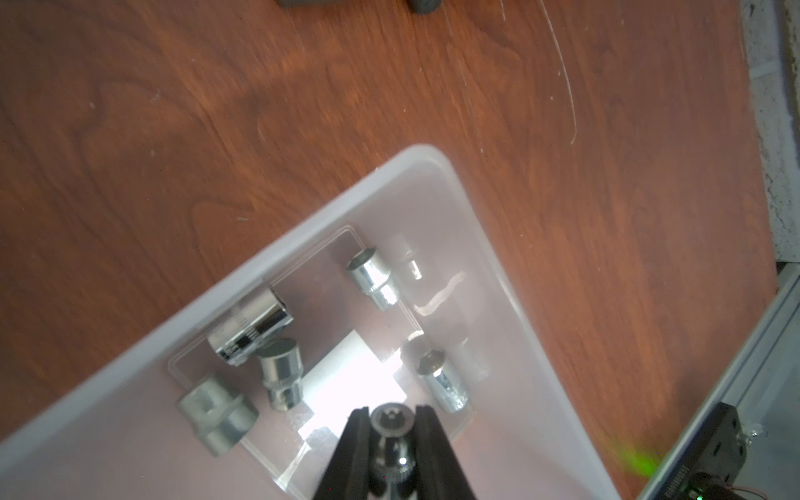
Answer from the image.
**Pretend the robot grabs the shiny steel socket located at (371, 273) and brings it to the small metal socket located at (221, 413). Does the gripper carry it left or right in the frame?**
left

**Would the gripper fingertips overshoot the shiny steel socket located at (371, 273) given a forward move of 8.4 cm?**
yes

**The shiny steel socket located at (371, 273) won't move. To reach it, does the small metal socket located at (221, 413) go up or down in the image?**
up

